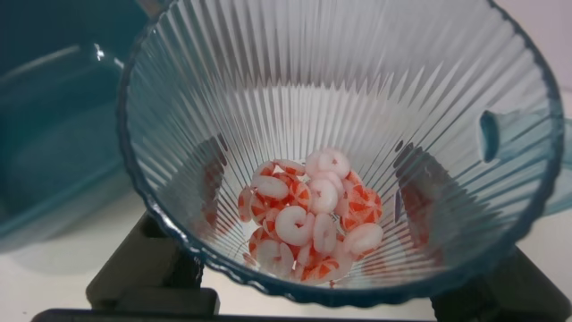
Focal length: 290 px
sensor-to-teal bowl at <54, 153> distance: 23.0 cm
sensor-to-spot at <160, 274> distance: 6.8 cm
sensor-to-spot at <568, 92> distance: 28.0 cm
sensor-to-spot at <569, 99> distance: 27.7 cm
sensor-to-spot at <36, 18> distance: 24.0 cm
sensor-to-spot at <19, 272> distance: 19.4 cm
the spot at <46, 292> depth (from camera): 19.0 cm
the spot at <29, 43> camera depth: 24.6 cm
